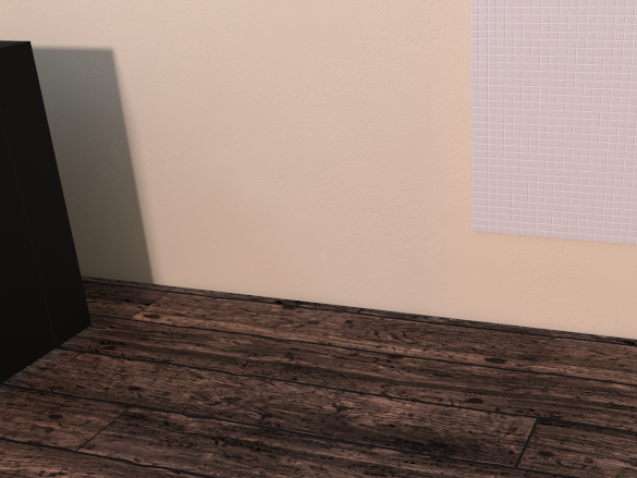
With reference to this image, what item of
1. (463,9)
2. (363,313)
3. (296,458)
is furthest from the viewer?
(363,313)

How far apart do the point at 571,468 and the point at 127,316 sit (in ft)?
4.54

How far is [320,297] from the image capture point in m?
2.75

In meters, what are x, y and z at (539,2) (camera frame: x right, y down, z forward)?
(0.50, -0.53, 2.19)

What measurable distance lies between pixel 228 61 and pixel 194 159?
1.02 feet

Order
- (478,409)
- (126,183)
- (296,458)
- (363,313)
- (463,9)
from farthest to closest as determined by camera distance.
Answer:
1. (126,183)
2. (363,313)
3. (463,9)
4. (478,409)
5. (296,458)

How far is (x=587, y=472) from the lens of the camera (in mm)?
1864

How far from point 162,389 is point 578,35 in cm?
127

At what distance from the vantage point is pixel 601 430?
2002 mm

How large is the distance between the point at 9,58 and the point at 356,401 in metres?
1.14

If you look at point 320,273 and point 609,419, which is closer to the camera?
point 609,419

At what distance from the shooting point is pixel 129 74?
8.93 ft

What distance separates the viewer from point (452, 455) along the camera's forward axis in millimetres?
1959

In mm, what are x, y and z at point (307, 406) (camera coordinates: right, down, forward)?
(-25, 384, 2197)

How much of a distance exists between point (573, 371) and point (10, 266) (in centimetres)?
139

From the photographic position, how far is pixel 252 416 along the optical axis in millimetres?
2173

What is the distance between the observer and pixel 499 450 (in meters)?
1.96

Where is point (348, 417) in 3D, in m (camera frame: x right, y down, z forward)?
(0.07, 0.40, 2.14)

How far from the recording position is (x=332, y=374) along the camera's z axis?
2338 mm

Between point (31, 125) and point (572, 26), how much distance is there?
4.31 feet

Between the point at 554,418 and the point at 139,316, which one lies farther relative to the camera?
the point at 139,316

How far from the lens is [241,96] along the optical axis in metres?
2.60

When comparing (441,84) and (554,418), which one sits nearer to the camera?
(554,418)
